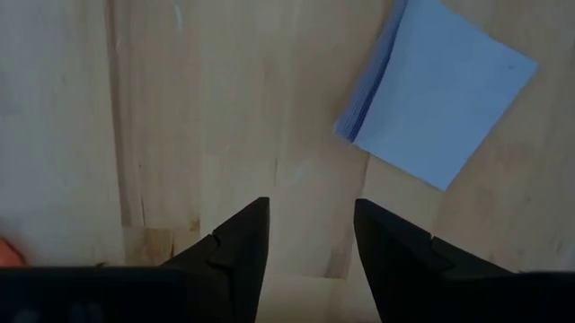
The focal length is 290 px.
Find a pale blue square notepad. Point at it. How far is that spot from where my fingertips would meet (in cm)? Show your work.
Where the fingertips would meet: pixel (316, 215), depth: about 11.0 cm
Pale blue square notepad: pixel (438, 102), depth: about 15.1 cm
Forward = object depth - fingertip depth = 15.1 - 11.0 = 4.1 cm
Right of the fingertips: about 6.8 cm
Down from the fingertips: about -5.1 cm
Distance = sqrt(forward^2 + right^2 + down^2) = sqrt(4.1^2 + 6.8^2 + (-5.1)^2) = 9.4 cm
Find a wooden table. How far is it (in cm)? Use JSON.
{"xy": [180, 117], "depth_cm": 15.3}
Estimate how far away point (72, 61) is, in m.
0.144
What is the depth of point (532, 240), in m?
0.180
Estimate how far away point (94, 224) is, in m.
0.171
